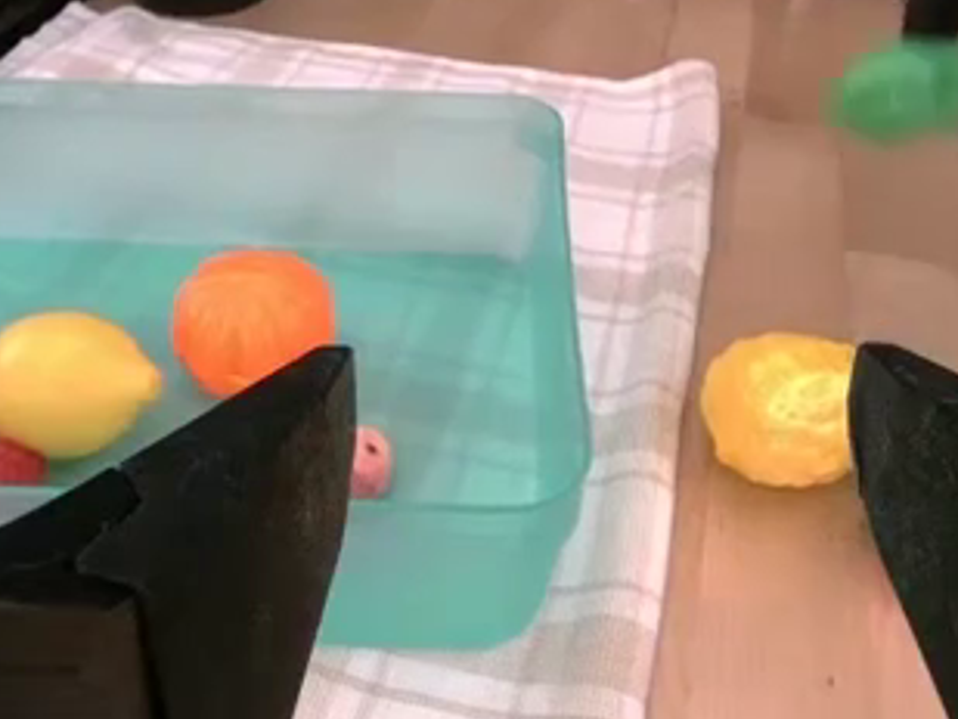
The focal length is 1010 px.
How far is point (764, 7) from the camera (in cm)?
61.3
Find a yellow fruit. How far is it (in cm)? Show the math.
Position in the image: (57, 382)
Edge pixels: (6, 329), (116, 438)
Span in the image = √((116 - 6)² + (438 - 329)²) = 155 px
Physical span ≈ 4.5 cm
Depth = focal length · physical span / span in the image = 1010 · 4.5 / 155 = 29.3 cm
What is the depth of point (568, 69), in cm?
53.2
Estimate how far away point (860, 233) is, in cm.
42.4
